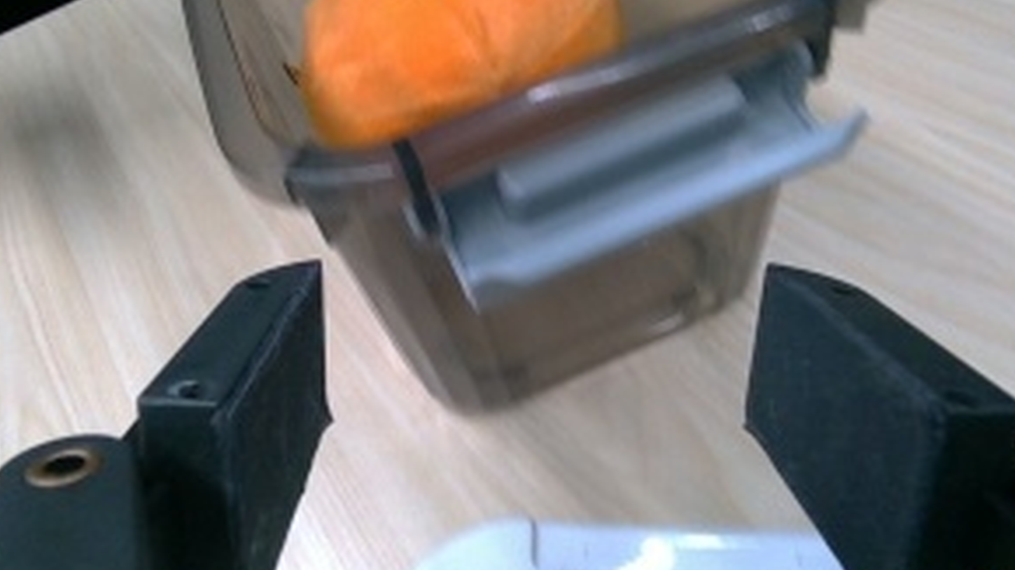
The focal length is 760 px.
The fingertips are 13.2 centimeters off the work surface.
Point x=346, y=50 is 9.3 centimeters above the work surface.
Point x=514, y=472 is 0.0 centimeters above the work surface.
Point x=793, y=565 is 1.8 centimeters above the work surface.
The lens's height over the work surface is 22.1 centimeters.
